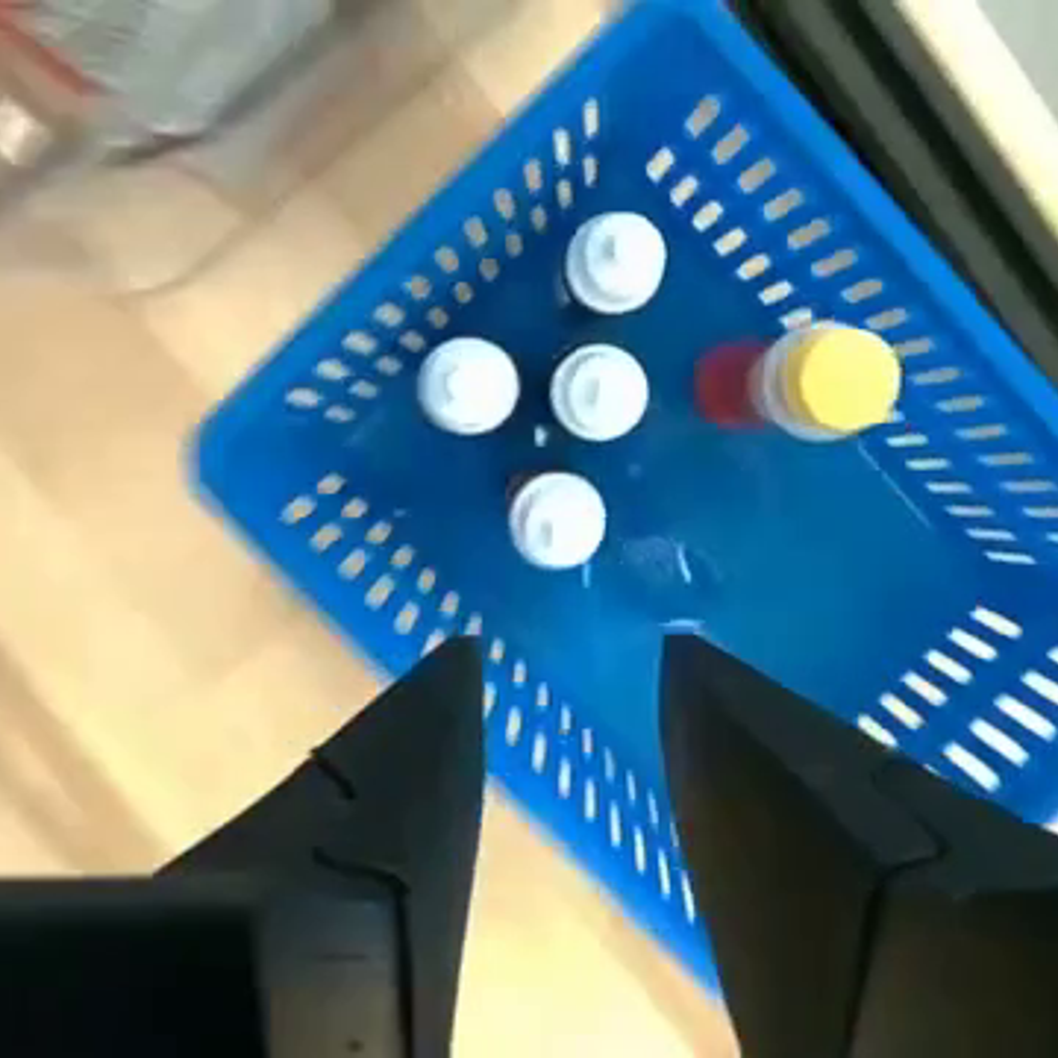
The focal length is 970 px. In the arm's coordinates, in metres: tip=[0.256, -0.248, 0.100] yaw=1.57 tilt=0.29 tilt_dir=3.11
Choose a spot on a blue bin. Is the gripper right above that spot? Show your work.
Blue bin: at (1035, 636)
Spot straight below the gripper: (545, 574)
Gap right in the picture ≈ 0.106 m
Gap up in the picture ≈ -0.012 m
Picture right, in the arm's axes = (cos(yaw), sin(yaw)) = (cos(1.57), sin(1.57)) = (0.001, 1.000)
Picture up, in the arm's axes = (-sin(yaw), cos(yaw)) = (-1.000, 0.001)
Move = gap right · picture right + gap up · picture up = 0.106 · (0.001, 1.000) + (-0.012) · (-1.000, 0.001) = (0.012, 0.106) m
Target = tip + move = (0.256, -0.248) + (0.012, 0.106) = (0.268, -0.142) m
Length of the move = √(0.012² + 0.106²) = 0.107 m
Lined up (within 0.02 m)? 0.107 ≥ 0.02, so no
